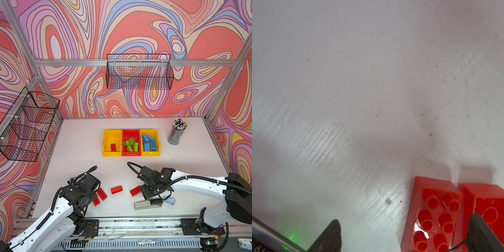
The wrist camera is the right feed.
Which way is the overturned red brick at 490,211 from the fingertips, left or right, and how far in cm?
right: 7.5 cm
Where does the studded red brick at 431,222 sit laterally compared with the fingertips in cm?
right: 3.0 cm
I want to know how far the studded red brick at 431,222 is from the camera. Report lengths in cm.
11.6 cm
